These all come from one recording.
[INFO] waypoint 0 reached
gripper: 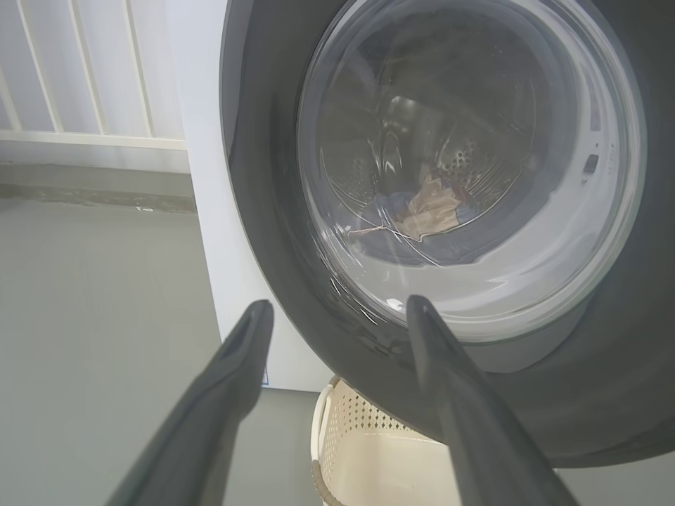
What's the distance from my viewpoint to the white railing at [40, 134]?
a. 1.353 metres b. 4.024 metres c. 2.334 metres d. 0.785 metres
a
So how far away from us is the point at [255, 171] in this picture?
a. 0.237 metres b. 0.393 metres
b
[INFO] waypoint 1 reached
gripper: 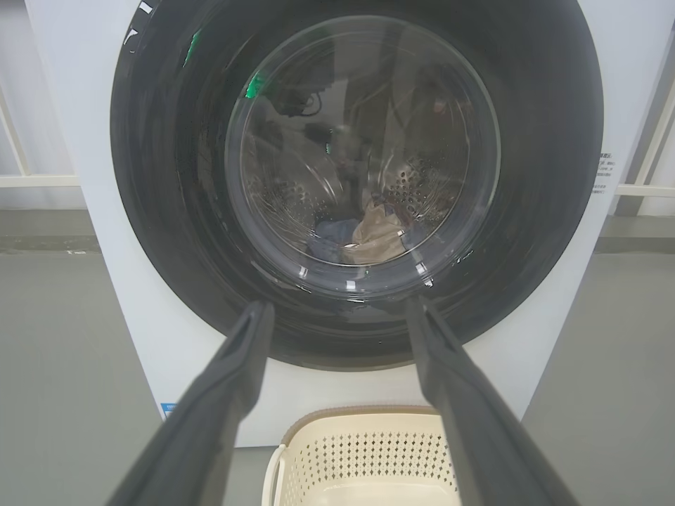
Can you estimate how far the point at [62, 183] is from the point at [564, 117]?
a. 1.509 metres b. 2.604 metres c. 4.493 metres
a
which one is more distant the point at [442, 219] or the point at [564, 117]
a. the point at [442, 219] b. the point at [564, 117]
a
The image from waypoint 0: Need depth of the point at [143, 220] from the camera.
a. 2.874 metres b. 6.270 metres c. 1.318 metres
c
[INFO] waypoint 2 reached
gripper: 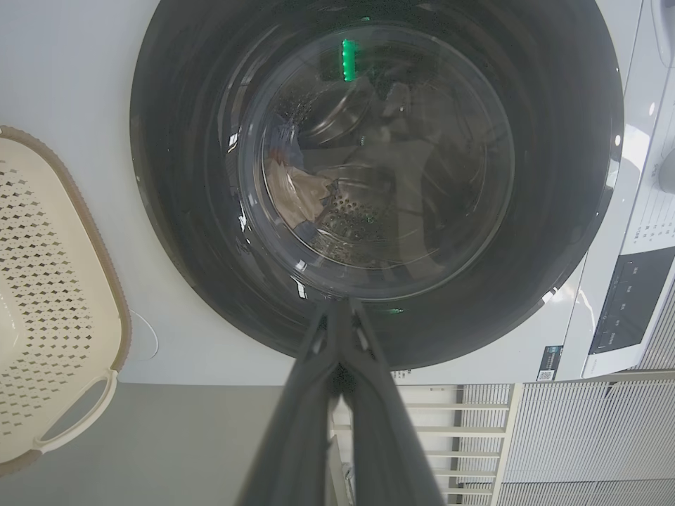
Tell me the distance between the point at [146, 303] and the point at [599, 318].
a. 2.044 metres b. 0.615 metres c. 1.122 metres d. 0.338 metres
b
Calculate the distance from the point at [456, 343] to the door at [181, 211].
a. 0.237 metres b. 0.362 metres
b
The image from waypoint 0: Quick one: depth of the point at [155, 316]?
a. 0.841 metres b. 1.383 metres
a
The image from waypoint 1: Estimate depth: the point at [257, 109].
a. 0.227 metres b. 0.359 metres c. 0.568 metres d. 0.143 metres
b
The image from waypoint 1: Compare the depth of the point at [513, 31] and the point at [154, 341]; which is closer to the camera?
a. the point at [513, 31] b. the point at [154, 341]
a
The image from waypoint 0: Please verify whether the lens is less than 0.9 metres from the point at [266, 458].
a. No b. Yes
b
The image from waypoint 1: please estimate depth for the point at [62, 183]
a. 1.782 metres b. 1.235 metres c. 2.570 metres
b
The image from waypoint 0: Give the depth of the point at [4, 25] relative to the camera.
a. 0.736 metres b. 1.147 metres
b
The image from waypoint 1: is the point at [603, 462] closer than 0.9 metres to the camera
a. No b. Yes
b
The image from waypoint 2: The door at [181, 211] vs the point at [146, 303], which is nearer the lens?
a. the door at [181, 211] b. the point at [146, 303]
a
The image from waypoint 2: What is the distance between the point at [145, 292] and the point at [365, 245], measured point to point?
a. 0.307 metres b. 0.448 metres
a
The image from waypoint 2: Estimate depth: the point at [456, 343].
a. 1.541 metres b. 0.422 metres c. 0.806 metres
b
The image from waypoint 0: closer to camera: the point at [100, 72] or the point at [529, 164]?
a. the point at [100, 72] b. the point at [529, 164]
b
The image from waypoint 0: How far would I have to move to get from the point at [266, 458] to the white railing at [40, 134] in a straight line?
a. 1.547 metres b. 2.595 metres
a
